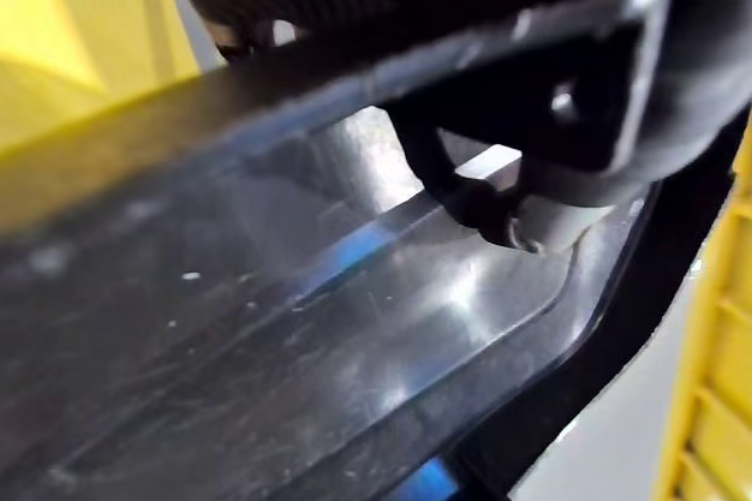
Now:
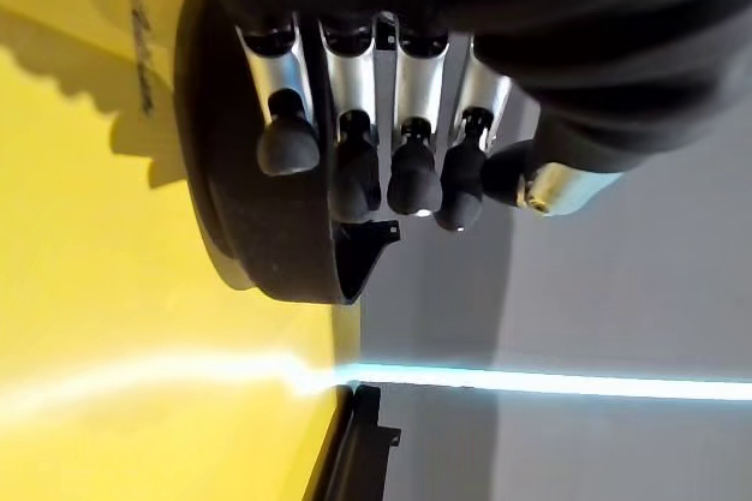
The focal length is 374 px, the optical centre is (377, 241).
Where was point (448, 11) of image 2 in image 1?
on the gripper
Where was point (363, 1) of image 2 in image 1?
on the gripper
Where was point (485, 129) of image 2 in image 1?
moved
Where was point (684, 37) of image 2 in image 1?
on the gripper
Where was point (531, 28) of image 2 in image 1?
on the gripper
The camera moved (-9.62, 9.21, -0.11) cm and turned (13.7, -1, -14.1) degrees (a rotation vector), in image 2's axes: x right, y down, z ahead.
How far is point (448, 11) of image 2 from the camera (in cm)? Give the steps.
Same point in image 1: it moves with the camera, so can't triangulate
Depth ≈ 5.4 cm
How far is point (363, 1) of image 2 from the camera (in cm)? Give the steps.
Same point in image 1: it moves with the camera, so can't triangulate
Depth ≈ 5.8 cm
